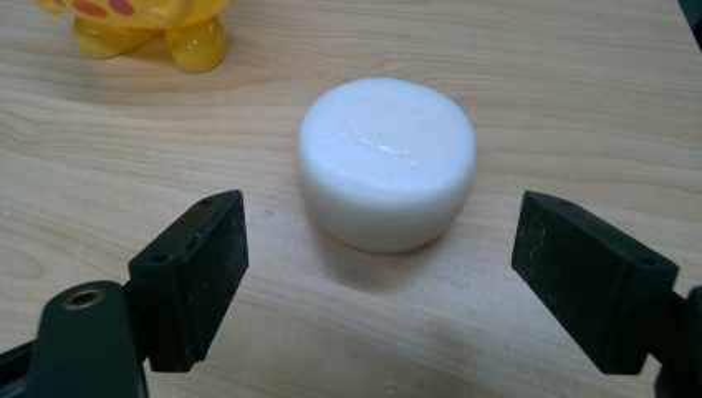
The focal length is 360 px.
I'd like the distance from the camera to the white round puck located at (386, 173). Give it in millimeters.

From the viewpoint of this photo, the white round puck located at (386, 173) is 115 mm away.

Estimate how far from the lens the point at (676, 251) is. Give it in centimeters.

The camera sees the point at (676, 251) at a depth of 14 cm.

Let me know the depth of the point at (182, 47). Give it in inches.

The point at (182, 47) appears at a camera distance of 8 in.

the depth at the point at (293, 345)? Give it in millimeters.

The point at (293, 345) is at a depth of 120 mm.

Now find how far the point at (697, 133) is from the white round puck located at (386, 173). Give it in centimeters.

As the crow flies, the white round puck located at (386, 173) to the point at (697, 133) is 17 cm.

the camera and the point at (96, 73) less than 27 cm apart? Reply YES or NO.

YES

